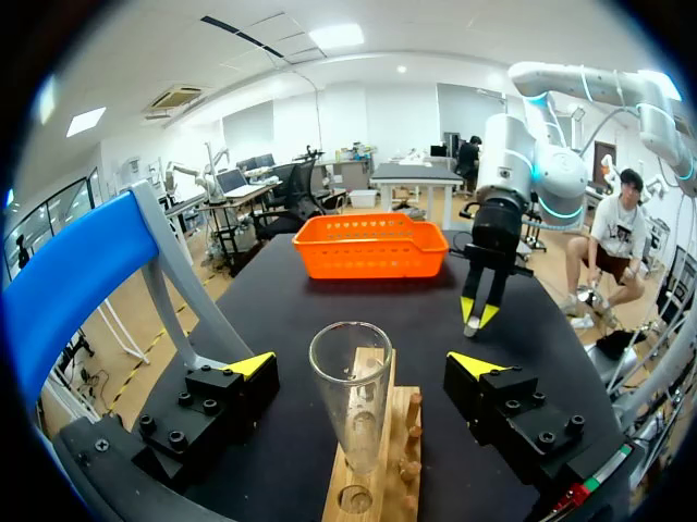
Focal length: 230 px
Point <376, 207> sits 3.58 metres from the camera.
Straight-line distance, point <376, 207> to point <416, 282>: 3.32 metres.
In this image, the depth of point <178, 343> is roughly 0.24 metres.
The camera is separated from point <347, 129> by 4.26 metres.
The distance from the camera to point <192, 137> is 3.73 metres.
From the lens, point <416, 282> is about 0.43 metres away.
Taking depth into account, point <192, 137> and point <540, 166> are 6.33 metres apart.
